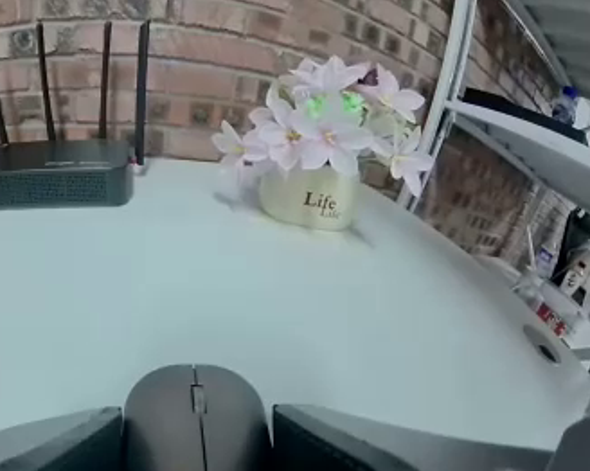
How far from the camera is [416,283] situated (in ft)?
1.01

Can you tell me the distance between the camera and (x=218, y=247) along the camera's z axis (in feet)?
0.80

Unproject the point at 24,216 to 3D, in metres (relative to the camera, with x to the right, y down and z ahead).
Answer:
(-0.262, -0.030, 0.184)

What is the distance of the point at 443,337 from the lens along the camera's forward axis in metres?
0.23

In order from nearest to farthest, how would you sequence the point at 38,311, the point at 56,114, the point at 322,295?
the point at 38,311
the point at 322,295
the point at 56,114

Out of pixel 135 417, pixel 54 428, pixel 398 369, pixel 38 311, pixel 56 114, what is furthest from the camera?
pixel 56 114

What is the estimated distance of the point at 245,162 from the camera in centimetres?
28.2

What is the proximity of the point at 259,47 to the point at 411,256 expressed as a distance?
434 mm

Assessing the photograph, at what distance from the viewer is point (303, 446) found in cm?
8.5

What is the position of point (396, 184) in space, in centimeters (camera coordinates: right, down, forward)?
(28.1, -14.1, 78.5)

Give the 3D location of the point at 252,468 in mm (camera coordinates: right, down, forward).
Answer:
(-10, 94, 88)

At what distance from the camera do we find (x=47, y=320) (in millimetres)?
108

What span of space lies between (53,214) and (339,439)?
30.0 cm

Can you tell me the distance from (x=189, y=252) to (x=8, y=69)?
0.49 meters

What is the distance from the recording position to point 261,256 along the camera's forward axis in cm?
25.2

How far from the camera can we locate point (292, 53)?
1.648ft

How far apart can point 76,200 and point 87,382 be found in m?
0.22

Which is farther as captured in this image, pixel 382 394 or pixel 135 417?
pixel 382 394

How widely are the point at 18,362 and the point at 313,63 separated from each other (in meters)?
0.38

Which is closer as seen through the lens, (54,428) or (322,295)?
(54,428)

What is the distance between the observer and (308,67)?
1.043ft

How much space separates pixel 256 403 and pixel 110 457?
0.07m

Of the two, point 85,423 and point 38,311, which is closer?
point 85,423
